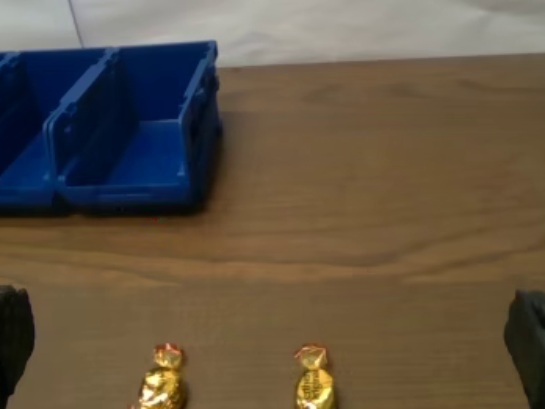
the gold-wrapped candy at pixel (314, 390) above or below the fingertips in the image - below
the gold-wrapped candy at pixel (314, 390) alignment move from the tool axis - right 1.7cm, down 15.3cm
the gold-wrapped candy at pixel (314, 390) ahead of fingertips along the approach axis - 8.7cm
